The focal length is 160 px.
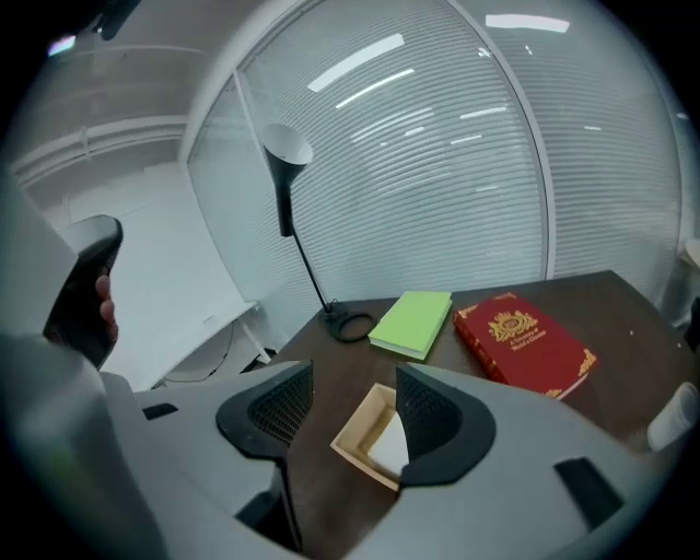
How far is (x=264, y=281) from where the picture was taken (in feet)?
3.79

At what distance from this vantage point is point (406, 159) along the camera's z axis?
18.78 inches

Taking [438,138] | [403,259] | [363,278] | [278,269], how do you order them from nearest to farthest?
[438,138], [403,259], [363,278], [278,269]

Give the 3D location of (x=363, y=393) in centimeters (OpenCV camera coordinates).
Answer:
(2.9, 23.7, 31.1)

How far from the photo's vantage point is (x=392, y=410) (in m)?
0.24

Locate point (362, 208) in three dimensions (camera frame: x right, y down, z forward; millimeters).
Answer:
(50, -298, 636)

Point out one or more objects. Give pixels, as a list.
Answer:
- holder [356, 436]

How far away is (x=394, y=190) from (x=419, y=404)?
2.076ft

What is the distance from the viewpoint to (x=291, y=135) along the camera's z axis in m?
0.34

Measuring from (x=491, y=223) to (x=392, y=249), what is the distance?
0.39 meters

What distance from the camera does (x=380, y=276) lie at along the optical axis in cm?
75.9

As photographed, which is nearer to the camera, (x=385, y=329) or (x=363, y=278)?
(x=385, y=329)

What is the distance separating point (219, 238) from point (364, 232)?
1293 millimetres

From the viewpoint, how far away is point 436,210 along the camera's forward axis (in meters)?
0.52

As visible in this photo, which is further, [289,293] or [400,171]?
[289,293]

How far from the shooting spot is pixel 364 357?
0.41 meters

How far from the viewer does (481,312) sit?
30.9 cm

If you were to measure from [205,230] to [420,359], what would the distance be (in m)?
1.87
